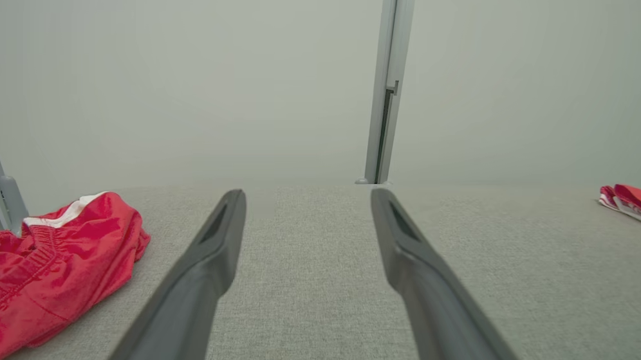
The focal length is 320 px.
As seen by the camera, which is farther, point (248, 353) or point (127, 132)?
point (127, 132)

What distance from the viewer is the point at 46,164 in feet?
2.60

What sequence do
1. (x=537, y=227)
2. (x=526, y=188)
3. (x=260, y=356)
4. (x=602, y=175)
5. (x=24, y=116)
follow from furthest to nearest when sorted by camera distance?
1. (x=602, y=175)
2. (x=24, y=116)
3. (x=526, y=188)
4. (x=537, y=227)
5. (x=260, y=356)

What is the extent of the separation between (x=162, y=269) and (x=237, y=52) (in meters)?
0.56

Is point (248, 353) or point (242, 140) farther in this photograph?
point (242, 140)

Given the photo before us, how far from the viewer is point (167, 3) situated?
26.14 inches

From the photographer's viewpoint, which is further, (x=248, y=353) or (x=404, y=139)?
(x=404, y=139)

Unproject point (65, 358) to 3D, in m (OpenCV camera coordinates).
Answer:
(-0.189, 0.132, 0.223)

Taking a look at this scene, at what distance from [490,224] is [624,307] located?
0.501 feet

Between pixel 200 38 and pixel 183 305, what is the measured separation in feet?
2.50

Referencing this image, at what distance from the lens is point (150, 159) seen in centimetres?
80.5

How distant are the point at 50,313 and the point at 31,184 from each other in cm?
83.3

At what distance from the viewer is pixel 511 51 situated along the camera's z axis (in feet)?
2.44

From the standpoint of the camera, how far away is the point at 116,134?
772mm

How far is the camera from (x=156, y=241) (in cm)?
35.4

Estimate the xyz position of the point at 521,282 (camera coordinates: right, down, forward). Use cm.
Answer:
(19.5, 10.0, 30.7)

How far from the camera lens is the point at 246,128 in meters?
0.79

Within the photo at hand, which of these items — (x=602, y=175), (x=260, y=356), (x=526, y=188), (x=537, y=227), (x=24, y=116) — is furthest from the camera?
(x=602, y=175)

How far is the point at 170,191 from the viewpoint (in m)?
0.49

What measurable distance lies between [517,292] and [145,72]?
809 mm

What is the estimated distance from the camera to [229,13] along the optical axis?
2.238ft

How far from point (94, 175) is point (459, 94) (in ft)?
3.16

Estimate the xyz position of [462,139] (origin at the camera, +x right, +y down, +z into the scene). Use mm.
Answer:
(370, -105, 828)
